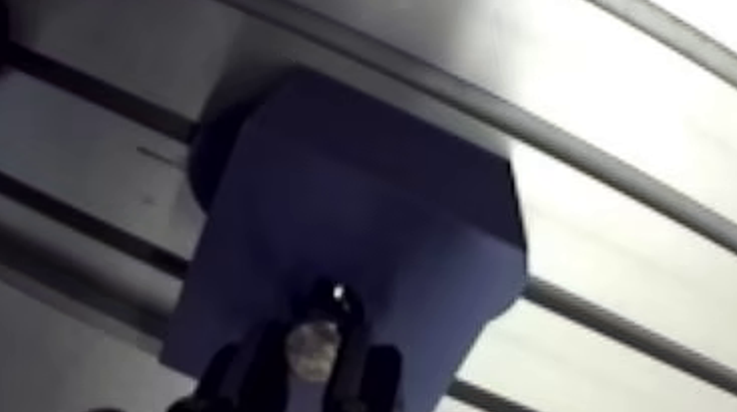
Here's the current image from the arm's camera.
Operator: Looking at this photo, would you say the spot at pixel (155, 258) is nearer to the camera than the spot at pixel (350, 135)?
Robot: no
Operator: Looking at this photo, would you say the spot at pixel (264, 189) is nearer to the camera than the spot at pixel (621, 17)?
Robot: yes
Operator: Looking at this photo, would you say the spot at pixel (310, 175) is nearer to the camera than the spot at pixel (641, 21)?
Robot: yes
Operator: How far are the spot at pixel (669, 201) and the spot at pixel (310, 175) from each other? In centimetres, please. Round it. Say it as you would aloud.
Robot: fourteen centimetres
